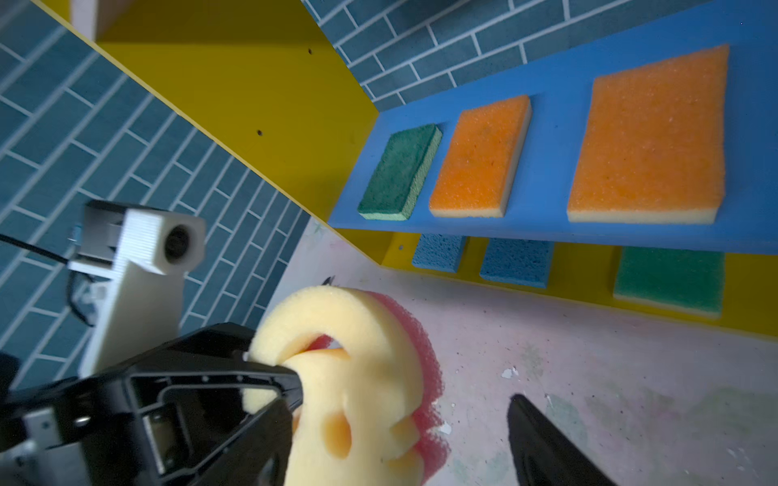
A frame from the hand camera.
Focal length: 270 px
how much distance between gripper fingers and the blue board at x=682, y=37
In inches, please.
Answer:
Approx. 13in
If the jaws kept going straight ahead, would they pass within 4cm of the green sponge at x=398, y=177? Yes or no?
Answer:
Yes
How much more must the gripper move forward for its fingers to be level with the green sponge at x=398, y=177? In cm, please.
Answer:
Approx. 26cm
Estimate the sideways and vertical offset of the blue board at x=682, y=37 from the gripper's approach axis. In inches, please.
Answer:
Right by 9in / up by 5in
